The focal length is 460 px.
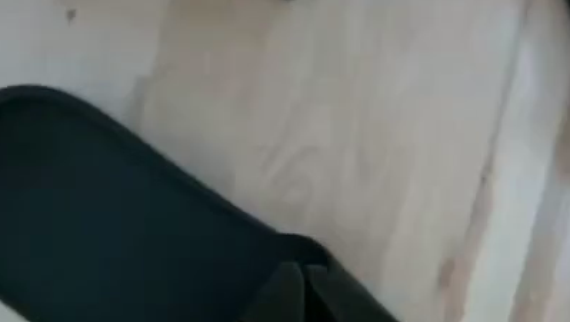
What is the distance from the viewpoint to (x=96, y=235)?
0.20 m

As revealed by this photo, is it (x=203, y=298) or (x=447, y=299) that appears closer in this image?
(x=203, y=298)

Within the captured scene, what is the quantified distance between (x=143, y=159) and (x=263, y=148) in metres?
0.06

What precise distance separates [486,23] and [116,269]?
0.770ft

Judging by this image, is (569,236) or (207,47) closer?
(207,47)

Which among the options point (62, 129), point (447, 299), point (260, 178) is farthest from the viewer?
point (447, 299)

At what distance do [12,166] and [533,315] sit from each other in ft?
0.97

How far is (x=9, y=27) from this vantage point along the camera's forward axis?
0.19 m

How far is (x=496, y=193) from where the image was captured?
0.892ft

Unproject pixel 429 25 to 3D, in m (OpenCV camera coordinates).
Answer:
(0.076, -0.072, 0.257)

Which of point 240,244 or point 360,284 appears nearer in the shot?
point 240,244

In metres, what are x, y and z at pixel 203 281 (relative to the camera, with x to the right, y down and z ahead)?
(-0.037, 0.055, 0.206)

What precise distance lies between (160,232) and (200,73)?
0.07 m

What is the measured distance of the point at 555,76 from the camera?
0.939 ft

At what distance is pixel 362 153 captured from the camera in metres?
0.24

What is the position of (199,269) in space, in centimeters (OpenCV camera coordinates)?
(-3.9, 5.0, 20.6)

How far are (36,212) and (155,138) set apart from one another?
2.32 inches

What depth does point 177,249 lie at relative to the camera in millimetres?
204

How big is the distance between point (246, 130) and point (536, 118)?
0.18 metres

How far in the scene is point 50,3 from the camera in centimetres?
19.2

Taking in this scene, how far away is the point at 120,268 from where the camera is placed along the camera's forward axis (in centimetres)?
19.9

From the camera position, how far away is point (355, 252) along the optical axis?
24.1 centimetres

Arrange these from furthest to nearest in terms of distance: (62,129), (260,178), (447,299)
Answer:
(447,299), (260,178), (62,129)
